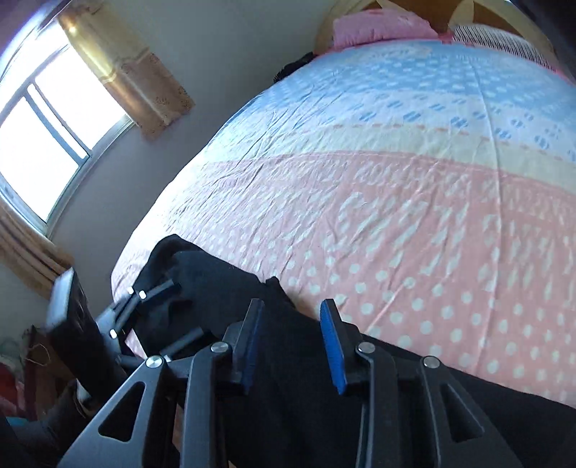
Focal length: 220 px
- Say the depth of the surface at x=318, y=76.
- About 59.4 cm.
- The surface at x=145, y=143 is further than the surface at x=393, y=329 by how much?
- About 88.9 cm.
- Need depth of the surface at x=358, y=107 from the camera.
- About 32.7 cm.
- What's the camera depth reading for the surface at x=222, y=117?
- About 133.9 cm.
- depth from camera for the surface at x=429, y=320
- About 13.1 cm.
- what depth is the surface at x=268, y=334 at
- About 16.1 cm.
